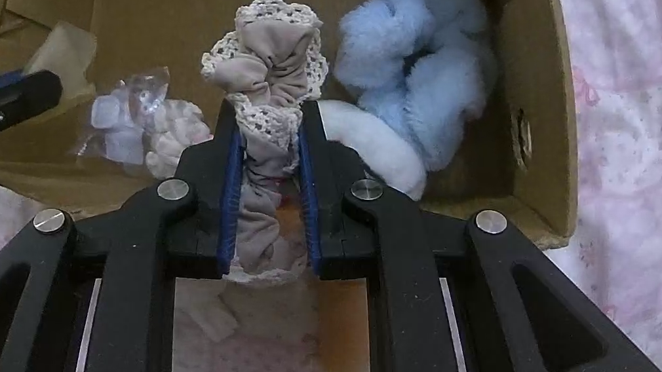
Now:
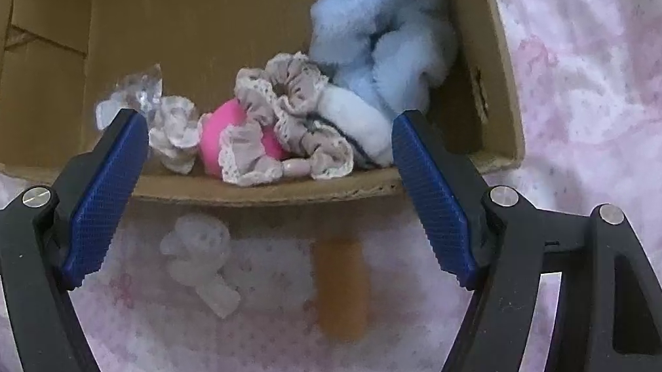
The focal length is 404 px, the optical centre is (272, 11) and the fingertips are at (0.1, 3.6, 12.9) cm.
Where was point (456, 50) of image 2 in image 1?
[495, 80]
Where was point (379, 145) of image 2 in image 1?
[407, 184]
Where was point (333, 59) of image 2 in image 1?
[362, 80]
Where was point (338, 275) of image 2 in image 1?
[339, 311]
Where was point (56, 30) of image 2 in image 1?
[55, 15]
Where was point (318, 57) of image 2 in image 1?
[345, 76]
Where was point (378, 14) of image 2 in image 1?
[418, 36]
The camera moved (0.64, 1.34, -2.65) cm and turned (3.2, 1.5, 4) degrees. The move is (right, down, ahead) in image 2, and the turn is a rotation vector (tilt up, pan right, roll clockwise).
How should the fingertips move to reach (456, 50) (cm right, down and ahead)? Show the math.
In image 1: (495, 80)
Lens distortion: too large to triangulate
Depth ≈ 18.7 cm
Right of the camera ≈ 9.2 cm
Down from the camera ≈ 1.9 cm
Offset = (right, down, depth) − fingertips = (9.2, 1.9, 18.7) − (0.1, 3.6, 12.9) = (9.1, -1.7, 5.8) cm
Between the fingers? no
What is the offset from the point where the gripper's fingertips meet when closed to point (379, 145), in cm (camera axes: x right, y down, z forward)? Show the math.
In image 1: (407, 184)
Lens distortion: too large to triangulate
Depth ≈ 16.6 cm
Right of the camera ≈ 4.7 cm
Down from the camera ≈ 5.9 cm
Offset = (right, down, depth) − fingertips = (4.7, 5.9, 16.6) − (0.1, 3.6, 12.9) = (4.6, 2.3, 3.7) cm
Between the fingers? no
